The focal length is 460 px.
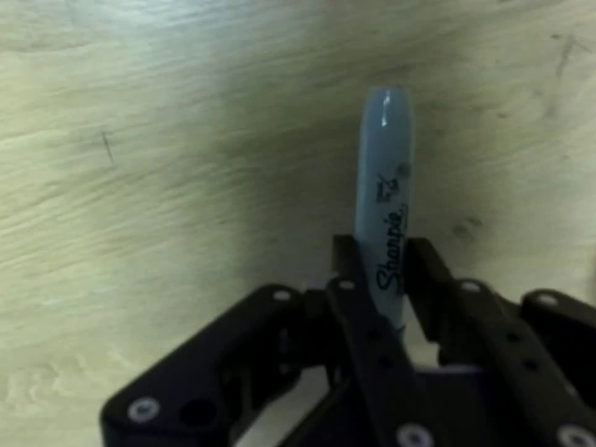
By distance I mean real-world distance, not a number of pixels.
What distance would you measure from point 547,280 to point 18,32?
0.315 meters

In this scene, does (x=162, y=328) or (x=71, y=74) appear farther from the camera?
(x=162, y=328)

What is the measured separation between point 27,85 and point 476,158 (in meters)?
0.226

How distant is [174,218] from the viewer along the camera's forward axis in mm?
238

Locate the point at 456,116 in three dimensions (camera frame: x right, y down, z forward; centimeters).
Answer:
(8.2, -5.6, 24.0)

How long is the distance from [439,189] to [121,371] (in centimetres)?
21.2

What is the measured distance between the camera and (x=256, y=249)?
25.1 centimetres

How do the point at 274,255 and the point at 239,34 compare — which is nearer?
the point at 239,34

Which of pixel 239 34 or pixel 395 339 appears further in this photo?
pixel 239 34

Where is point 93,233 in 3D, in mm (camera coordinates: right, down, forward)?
(-106, 5, 234)

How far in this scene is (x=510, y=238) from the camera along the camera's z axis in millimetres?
272

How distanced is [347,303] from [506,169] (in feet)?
0.588

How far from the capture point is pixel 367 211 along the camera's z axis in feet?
0.527

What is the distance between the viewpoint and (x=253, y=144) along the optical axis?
0.230 metres

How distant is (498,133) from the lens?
24.6 centimetres

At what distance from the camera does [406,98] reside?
0.162 m

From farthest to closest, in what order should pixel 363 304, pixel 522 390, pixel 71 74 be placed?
1. pixel 71 74
2. pixel 363 304
3. pixel 522 390

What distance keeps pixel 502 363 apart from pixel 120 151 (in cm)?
19.3

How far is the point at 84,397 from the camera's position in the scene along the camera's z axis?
0.891ft

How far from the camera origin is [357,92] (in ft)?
0.745

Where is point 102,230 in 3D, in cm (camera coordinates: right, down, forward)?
(-10.2, 0.4, 23.5)

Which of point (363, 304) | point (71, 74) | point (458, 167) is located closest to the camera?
point (363, 304)

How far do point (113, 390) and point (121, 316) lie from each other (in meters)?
0.053
